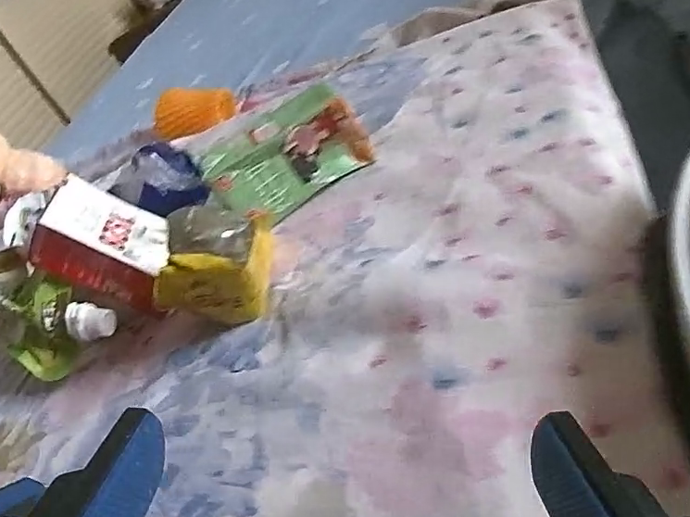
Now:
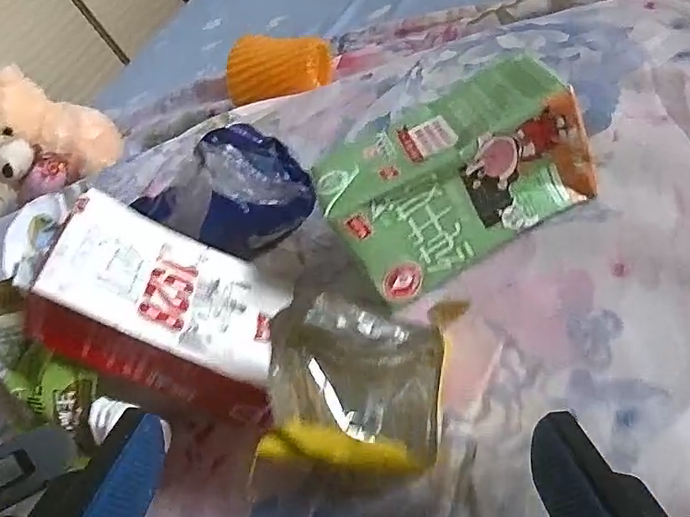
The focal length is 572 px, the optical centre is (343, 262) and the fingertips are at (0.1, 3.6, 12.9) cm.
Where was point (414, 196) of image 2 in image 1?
[255, 165]
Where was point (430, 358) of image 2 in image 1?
[253, 225]
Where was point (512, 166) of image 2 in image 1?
[315, 145]
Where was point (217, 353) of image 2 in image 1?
[144, 263]
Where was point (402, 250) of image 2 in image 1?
[252, 199]
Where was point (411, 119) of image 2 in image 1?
[257, 124]
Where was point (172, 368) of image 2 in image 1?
[118, 273]
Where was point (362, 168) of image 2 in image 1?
[226, 153]
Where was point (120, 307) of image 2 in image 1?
[88, 236]
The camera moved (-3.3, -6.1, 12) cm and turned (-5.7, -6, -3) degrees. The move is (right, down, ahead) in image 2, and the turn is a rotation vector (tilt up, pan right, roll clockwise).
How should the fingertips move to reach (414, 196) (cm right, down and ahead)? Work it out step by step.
Match in image 1: (255, 165)
Lens distortion: small
With the camera's turn undone = (255, 165) rotated by (5.7, 6, 3) degrees = (321, 104)
Shift in x = 321 - 414 = -93 px
Pixels from centre = 321 - 343 = -22 px
Depth = (focal length * move right - pixels from centre * move ahead) / shift = (572 * (-3.3) - (-22) * 12) / (-93) = (-1887.6 - (-264)) / (-93) = -1623.6 / (-93) = 17.5 cm
Right of the camera = (x - centre x) * depth / focal length = (414 - 343) * 17.5 / 572 = 2.2 cm
Down from the camera = (y - centre y) * depth / focal length = (196 - 262) * 17.5 / 572 = -2.0 cm
From the fingertips = (right, down, depth) - fingertips = (2.2, -2.0, 17.5) - (0.1, 3.6, 12.9) = (2.1, -5.6, 4.6) cm
If I closed now, would that point be between the fingertips? no
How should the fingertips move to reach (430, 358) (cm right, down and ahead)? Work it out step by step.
Match in image 1: (253, 225)
Lens distortion: small
With the camera's turn undone = (253, 225) rotated by (5.7, 6, 3) degrees = (316, 165)
Shift in y = 165 - 358 = -193 px
Pixels from centre = 165 - 262 = -97 px
Depth = (focal length * move down - pixels from centre * move ahead) / shift = (572 * (-6.1) - (-97) * 12) / (-193) = (-3489.2 - (-1164)) / (-193) = -2325.2 / (-193) = 12.0 cm
Right of the camera = (x - centre x) * depth / focal length = (430 - 343) * 12.0 / 572 = 1.8 cm
Down from the camera = (y - centre y) * depth / focal length = (358 - 262) * 12.0 / 572 = 2.0 cm
From the fingertips = (right, down, depth) - fingertips = (1.8, 2.0, 12.0) - (0.1, 3.6, 12.9) = (1.7, -1.6, -0.9) cm
If I closed now, would that point be between the fingertips? maybe
